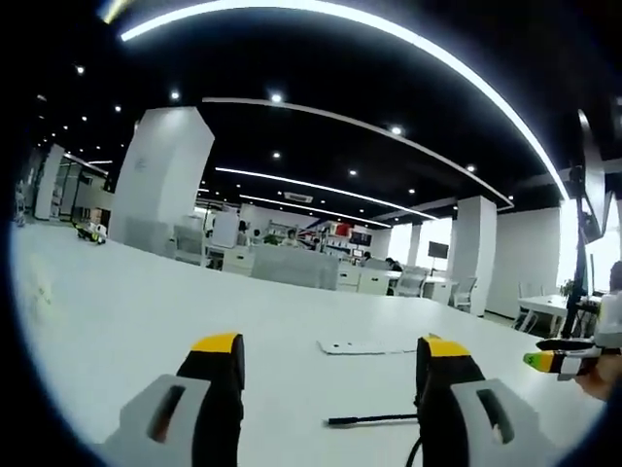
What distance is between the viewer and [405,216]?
5.611 metres

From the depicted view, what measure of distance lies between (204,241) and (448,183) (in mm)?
4797

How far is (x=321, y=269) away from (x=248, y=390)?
872 millimetres

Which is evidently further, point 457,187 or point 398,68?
point 457,187

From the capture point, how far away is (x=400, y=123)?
262.5 cm

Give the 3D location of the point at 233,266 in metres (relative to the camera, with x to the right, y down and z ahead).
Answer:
(-1.056, 0.307, 2.121)

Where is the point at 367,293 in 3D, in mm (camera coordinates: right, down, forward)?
(489, 665, 2411)

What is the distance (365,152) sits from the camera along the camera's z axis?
368.4cm

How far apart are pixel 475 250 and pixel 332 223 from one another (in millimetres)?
3435

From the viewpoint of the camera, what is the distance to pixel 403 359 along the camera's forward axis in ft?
1.126

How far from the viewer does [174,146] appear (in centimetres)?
188.9

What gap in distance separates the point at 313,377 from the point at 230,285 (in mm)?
553

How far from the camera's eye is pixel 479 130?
2.098 metres

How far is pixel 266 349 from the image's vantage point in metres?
0.317

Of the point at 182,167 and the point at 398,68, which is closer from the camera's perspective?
the point at 398,68

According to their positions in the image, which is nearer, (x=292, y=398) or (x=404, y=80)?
(x=292, y=398)

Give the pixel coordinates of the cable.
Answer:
[344,420]

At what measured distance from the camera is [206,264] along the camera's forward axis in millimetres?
2119
